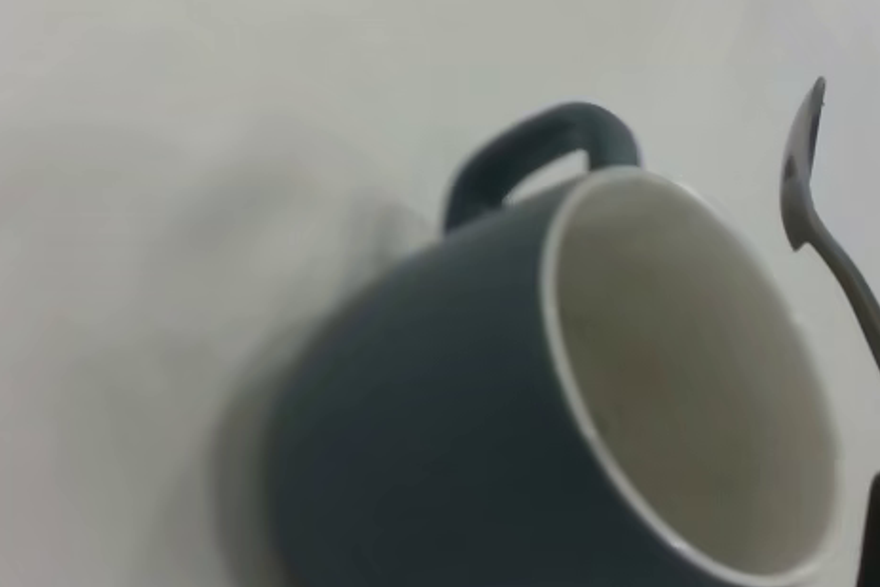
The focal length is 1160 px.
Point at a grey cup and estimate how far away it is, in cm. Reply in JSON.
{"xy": [453, 468], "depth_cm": 19.2}
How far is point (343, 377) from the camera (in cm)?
20.9
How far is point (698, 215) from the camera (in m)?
0.23
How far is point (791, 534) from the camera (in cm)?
20.7
